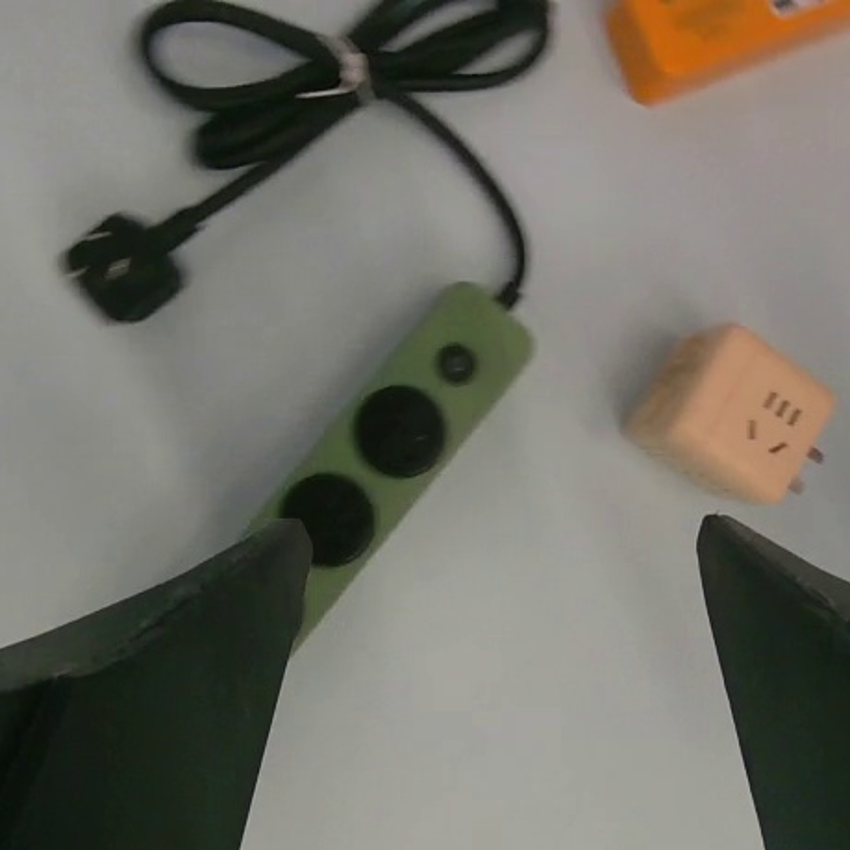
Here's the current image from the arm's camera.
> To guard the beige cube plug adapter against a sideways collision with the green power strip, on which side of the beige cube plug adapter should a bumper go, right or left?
Left.
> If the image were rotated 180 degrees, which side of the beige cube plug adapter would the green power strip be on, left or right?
Right.
